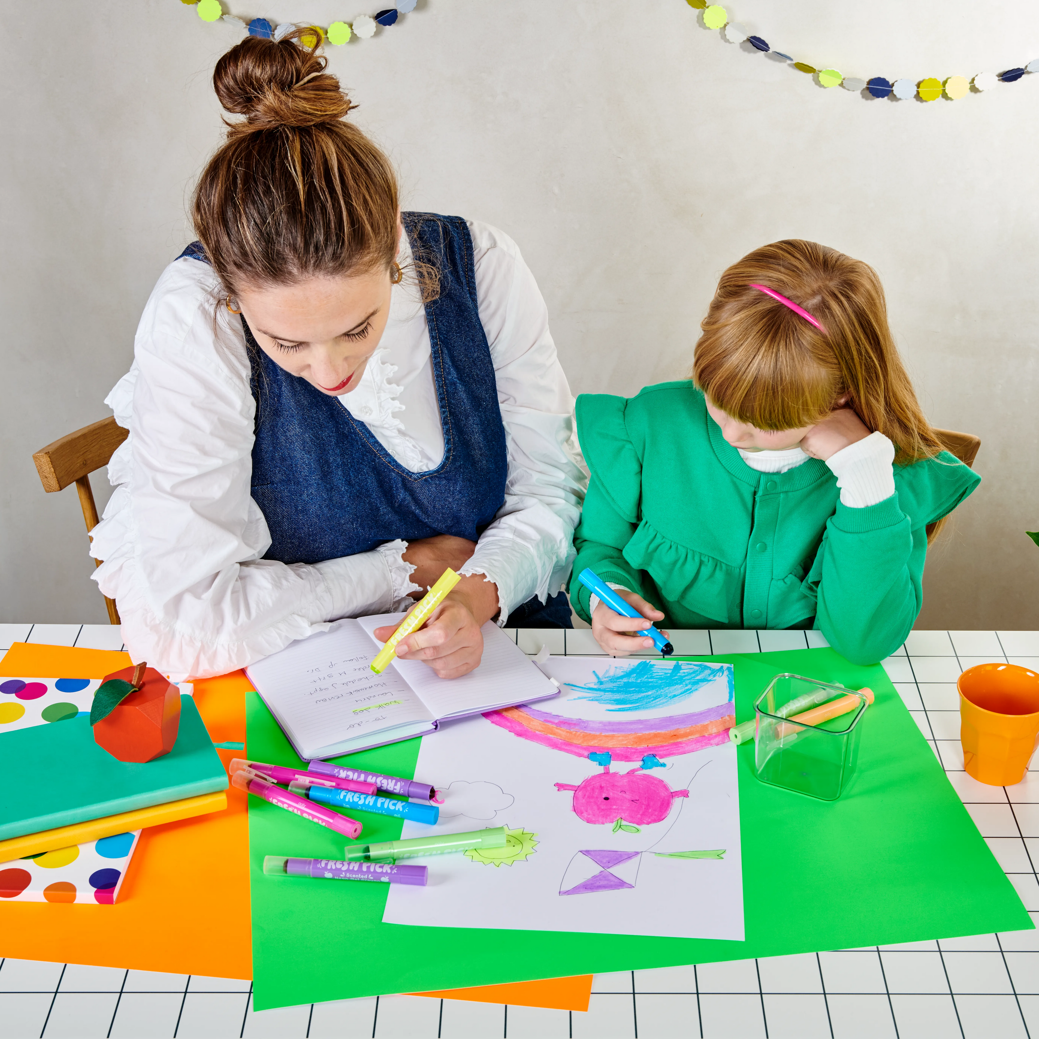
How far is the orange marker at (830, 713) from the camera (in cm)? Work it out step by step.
Edges: (776, 732), (873, 693)
Physical span parallel to the image plane ~ 10.9 cm
Apparent span = sqrt((873 - 776)**2 + (732 - 693)**2) = 105 px
Focal length ~ 950 px
Depth = focal length * physical span / apparent span = 950 * 10.9 / 105 = 98.6 cm
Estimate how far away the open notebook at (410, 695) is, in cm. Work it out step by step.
Edges: (247, 668), (557, 692)
Physical span parallel to the image plane ~ 34.6 cm
Apparent span = sqrt((557 - 247)**2 + (692 - 668)**2) = 311 px
Depth = focal length * physical span / apparent span = 950 * 34.6 / 311 = 105.7 cm
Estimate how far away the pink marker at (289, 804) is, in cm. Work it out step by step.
Edges: (231, 772), (360, 831)
Physical span parallel to the image plane ~ 13.5 cm
Apparent span = sqrt((360 - 231)**2 + (831 - 772)**2) = 142 px
Depth = focal length * physical span / apparent span = 950 * 13.5 / 142 = 90.3 cm
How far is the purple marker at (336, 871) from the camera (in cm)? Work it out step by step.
Edges: (263, 865), (427, 875)
Physical span parallel to the image plane ~ 14.4 cm
Apparent span = sqrt((427 - 263)**2 + (875 - 865)**2) = 164 px
Depth = focal length * physical span / apparent span = 950 * 14.4 / 164 = 83.4 cm
